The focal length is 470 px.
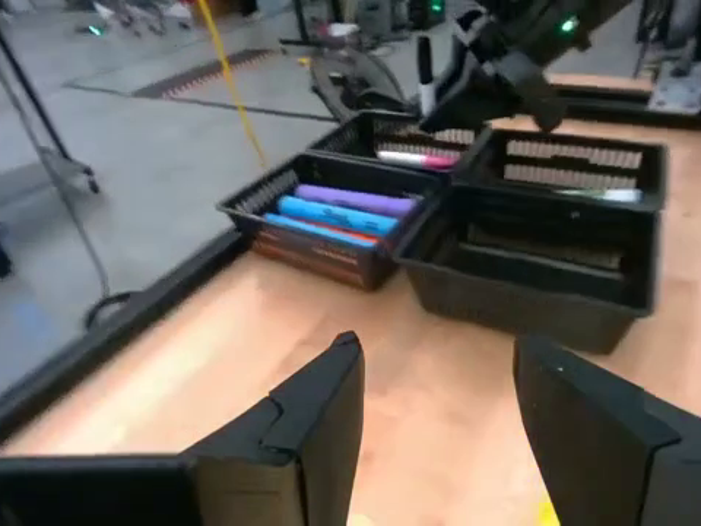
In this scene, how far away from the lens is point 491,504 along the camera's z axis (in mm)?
222

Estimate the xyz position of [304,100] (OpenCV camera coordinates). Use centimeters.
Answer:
(-31.5, -114.7, 338.0)

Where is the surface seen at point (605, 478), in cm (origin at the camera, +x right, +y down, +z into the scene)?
(3.7, 3.1, 6.5)

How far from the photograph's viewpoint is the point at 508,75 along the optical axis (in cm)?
30.9

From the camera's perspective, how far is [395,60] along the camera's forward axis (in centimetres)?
373.1

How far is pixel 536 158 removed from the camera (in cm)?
43.3

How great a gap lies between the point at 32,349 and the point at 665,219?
1913 mm

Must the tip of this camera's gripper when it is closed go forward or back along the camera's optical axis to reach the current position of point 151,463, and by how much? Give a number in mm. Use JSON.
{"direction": "back", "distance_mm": 71}

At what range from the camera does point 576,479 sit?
0.07m

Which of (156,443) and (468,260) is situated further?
(468,260)

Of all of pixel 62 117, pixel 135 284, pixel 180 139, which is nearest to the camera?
pixel 135 284

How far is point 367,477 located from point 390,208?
0.22 metres

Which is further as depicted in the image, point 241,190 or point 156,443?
point 241,190

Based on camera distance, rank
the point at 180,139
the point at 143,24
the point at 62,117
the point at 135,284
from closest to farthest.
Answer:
the point at 135,284 → the point at 180,139 → the point at 62,117 → the point at 143,24

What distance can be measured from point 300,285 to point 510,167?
234mm

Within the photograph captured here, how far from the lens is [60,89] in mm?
4359

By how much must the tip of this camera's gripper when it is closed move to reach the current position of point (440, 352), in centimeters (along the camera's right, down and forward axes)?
(3.9, 3.8, 19.6)

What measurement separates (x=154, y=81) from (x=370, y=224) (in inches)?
174.66

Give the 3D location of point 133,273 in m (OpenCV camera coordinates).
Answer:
(-0.853, 0.044, 1.945)

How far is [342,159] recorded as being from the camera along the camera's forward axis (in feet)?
1.42

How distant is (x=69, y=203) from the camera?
8.384ft

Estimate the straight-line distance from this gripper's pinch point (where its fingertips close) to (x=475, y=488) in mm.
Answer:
159

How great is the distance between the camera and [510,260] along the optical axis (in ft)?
1.20

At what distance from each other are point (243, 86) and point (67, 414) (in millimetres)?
3858

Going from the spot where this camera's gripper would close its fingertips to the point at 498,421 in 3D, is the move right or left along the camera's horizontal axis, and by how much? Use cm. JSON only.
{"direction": "right", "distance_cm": 6.4}

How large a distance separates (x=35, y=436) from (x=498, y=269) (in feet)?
1.07

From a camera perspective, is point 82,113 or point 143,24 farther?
point 143,24
